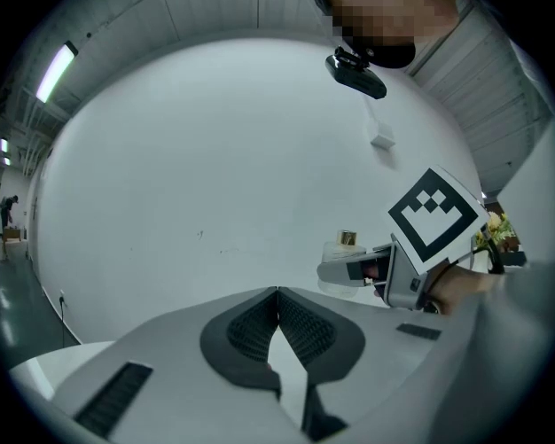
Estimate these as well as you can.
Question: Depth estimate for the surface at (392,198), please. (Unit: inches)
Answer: 13.8

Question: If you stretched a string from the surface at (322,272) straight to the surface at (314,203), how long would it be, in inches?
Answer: 7.5

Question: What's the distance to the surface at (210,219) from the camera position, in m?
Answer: 0.300

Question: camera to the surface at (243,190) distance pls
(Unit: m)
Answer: 0.312

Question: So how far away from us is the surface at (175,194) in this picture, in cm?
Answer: 29.6

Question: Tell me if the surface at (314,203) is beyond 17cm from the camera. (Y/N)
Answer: Y.

